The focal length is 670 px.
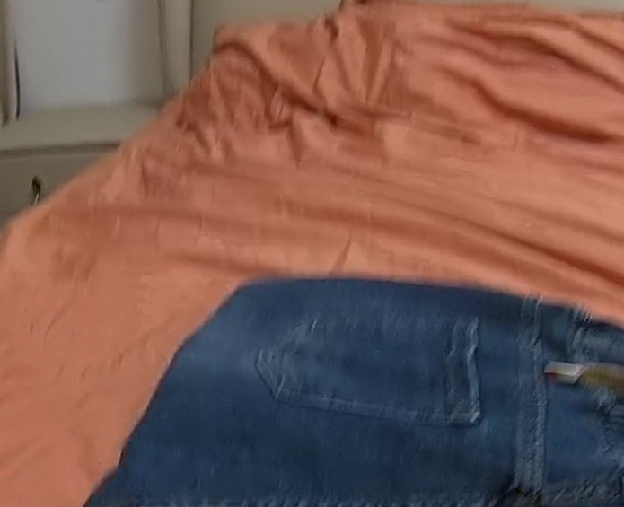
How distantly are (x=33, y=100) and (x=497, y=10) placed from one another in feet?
3.915

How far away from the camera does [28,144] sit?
1.365 metres

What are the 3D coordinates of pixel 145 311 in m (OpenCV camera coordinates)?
(-0.133, 0.045, 0.523)

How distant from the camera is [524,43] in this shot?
1.036 m

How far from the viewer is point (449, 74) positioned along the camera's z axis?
40.10 inches

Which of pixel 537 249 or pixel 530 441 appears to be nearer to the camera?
pixel 530 441

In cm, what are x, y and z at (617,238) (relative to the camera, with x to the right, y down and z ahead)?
(32.3, -2.5, 66.2)

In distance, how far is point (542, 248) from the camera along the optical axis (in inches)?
24.39

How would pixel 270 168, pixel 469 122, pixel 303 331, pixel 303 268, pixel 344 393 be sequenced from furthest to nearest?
pixel 469 122 > pixel 270 168 > pixel 303 268 > pixel 303 331 > pixel 344 393

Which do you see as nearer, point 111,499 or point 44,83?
point 111,499

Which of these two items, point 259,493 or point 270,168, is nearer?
point 259,493

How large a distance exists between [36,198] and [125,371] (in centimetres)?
104.8

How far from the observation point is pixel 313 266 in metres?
0.581

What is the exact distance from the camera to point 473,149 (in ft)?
2.986

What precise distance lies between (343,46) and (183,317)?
73.1cm

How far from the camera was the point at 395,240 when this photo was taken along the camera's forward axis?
2.052 feet

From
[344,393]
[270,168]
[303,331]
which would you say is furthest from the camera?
[270,168]

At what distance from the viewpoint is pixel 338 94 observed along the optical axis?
105.4 centimetres

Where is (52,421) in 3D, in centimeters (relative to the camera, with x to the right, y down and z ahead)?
(-16.6, 10.3, 39.5)

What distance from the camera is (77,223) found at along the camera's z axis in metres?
0.695

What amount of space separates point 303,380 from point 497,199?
44.0 centimetres

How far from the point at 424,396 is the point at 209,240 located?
320 mm

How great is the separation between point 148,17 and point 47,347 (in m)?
1.272
